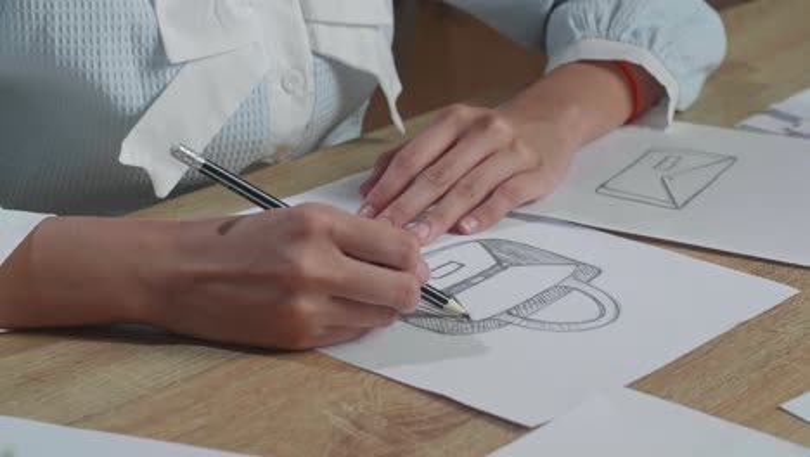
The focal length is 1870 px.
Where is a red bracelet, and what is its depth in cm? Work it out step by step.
Pixel: (634, 87)
Opposite edges: (623, 61), (637, 118)
Size in the image = sqrt((637 - 623)**2 + (118 - 61)**2) = 59 px
Actual size ~ 3.9 cm
Distance from the camera = focal length * actual size / size in the image = 1870 * 3.9 / 59 = 123.6 cm
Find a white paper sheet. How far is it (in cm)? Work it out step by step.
Pixel: (559, 319)
Opposite edges: (324, 350), (795, 291)
Size in the image = sqrt((795 - 324)**2 + (350 - 291)**2) = 475 px
Actual size ~ 23.7 cm
Distance from the camera = focal length * actual size / size in the image = 1870 * 23.7 / 475 = 93.3 cm
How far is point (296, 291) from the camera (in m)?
0.91
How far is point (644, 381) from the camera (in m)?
0.87
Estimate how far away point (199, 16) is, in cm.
113.2
